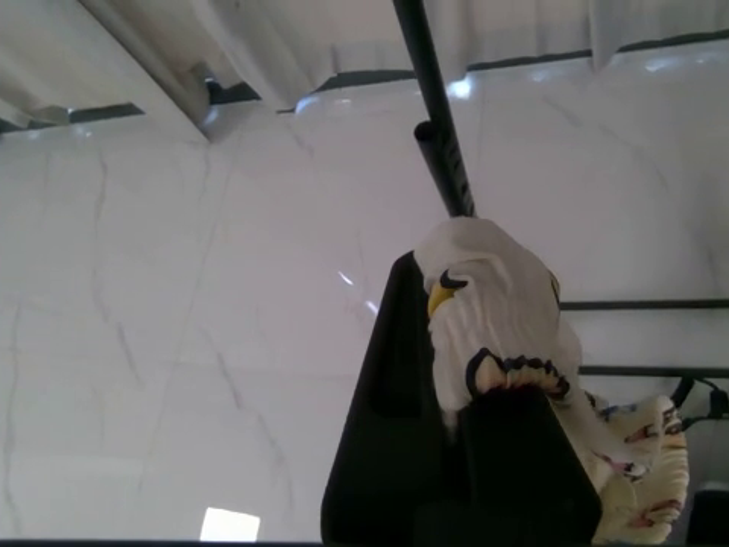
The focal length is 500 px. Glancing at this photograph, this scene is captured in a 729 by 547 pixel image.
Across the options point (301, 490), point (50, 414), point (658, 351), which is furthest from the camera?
point (50, 414)

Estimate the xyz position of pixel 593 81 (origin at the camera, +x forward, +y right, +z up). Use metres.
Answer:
(1.260, 0.597, 0.502)

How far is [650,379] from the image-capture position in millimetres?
966

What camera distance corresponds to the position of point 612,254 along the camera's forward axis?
1.086 m

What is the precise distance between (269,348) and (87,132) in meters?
1.262

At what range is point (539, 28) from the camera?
4.039ft

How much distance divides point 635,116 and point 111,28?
139.0 centimetres

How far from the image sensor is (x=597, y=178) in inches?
45.94

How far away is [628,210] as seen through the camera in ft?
3.644

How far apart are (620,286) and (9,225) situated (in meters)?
2.069

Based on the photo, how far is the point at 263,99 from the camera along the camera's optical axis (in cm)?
153.3

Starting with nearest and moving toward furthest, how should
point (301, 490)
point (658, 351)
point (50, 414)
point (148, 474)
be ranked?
point (658, 351), point (301, 490), point (148, 474), point (50, 414)

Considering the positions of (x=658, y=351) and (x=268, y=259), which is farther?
(x=268, y=259)

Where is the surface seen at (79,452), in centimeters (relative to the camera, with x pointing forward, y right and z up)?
(138.7, -78.3, -49.3)

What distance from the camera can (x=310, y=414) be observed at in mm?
1193

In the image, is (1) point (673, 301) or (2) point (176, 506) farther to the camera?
(2) point (176, 506)

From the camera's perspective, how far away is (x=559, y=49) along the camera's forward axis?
1277mm

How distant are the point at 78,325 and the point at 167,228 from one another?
1.334ft

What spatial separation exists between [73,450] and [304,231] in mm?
881

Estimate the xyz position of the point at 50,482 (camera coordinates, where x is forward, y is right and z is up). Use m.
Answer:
(1.382, -0.858, -0.573)

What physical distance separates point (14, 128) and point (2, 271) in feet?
2.260

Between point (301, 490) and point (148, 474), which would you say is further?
point (148, 474)

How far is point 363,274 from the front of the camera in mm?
1291
